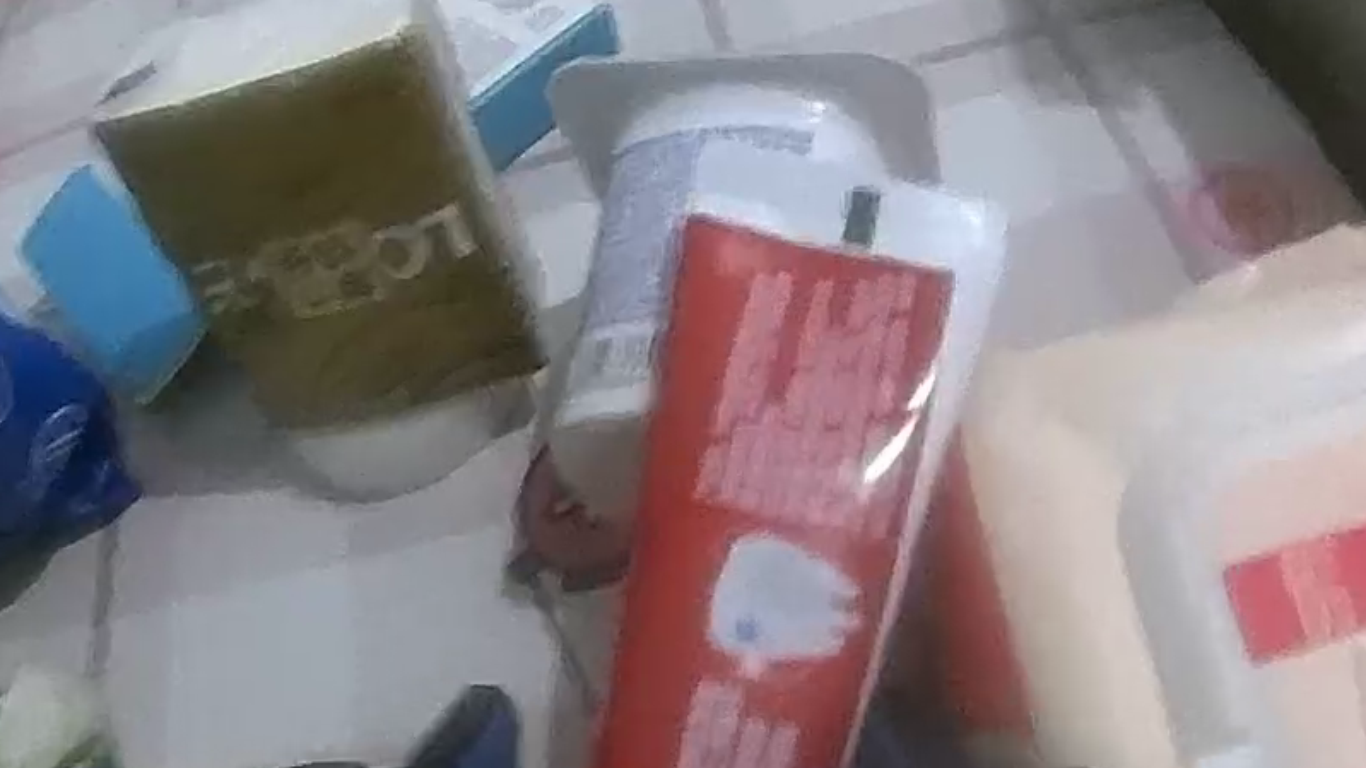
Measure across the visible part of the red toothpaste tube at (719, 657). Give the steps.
True span ≈ 3.0 cm
Endpoints: (617, 638), (869, 685)
Span in the image = sqrt((869 - 617)^2 + (685 - 638)^2) = 256 px
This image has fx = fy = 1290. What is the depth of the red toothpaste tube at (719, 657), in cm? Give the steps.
Depth = focal length * true span / span in the image = 1290 * 3.0 / 256 = 15.1 cm
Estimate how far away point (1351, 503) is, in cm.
13.8
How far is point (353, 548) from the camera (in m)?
0.23
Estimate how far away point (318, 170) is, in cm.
18.6
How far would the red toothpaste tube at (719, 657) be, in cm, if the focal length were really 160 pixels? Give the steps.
Depth = focal length * true span / span in the image = 160 * 3.0 / 256 = 1.9 cm
